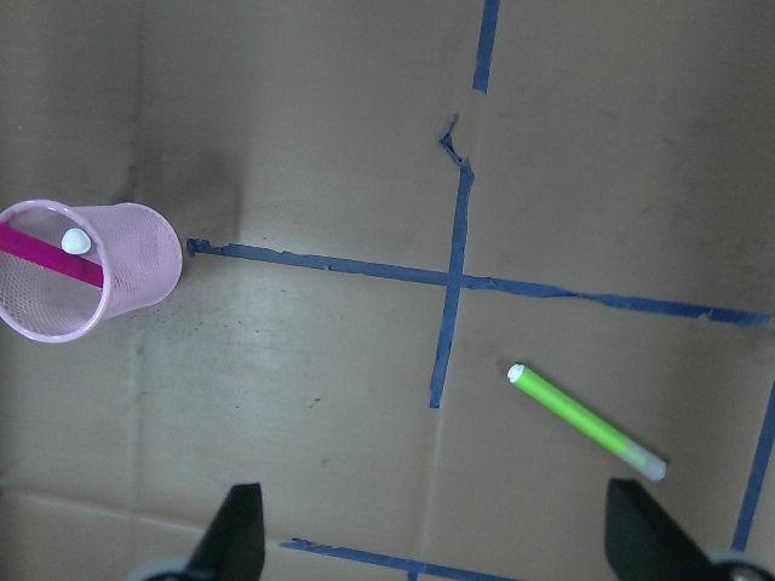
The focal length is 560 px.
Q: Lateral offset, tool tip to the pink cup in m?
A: Left 0.244 metres.
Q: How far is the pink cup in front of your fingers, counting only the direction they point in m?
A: Around 0.228 metres.
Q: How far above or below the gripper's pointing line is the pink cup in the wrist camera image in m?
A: Up 0.026 metres.
